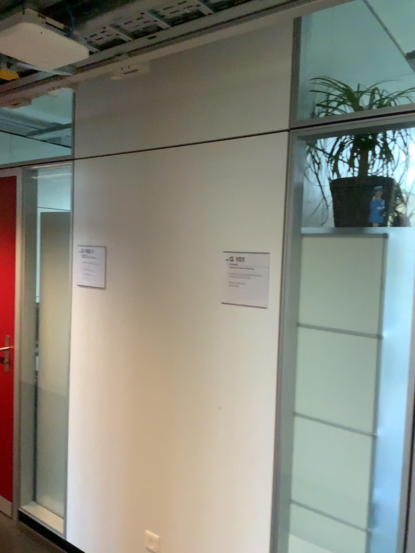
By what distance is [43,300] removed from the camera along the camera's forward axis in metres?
2.75

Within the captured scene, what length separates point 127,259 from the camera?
219cm

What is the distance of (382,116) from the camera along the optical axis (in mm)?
1536

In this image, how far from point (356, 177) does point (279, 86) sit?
0.47 m

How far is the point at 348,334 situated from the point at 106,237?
125 centimetres

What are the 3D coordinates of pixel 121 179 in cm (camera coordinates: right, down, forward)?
(-41, -44, 221)

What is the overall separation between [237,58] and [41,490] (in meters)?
2.69

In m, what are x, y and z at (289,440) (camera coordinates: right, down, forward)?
(0.33, 0.67, 1.81)

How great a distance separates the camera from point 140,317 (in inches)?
84.5

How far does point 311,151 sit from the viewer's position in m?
1.93

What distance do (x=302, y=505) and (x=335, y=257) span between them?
0.98 metres

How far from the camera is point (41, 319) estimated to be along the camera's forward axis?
2.76 metres

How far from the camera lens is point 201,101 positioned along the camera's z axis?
191 cm

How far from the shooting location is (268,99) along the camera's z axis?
172 centimetres

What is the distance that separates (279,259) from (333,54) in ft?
3.54

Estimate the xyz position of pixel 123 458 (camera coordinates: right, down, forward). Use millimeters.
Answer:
(-405, 912, 2230)

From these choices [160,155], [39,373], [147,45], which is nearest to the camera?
[147,45]

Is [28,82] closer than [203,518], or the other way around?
[28,82]

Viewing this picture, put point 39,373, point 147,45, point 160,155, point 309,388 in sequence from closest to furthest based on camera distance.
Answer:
point 147,45
point 309,388
point 160,155
point 39,373

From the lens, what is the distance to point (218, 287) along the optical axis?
1875 mm

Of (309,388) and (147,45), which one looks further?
(309,388)

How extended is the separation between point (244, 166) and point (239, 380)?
84cm

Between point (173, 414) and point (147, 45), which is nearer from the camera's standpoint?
point (147, 45)
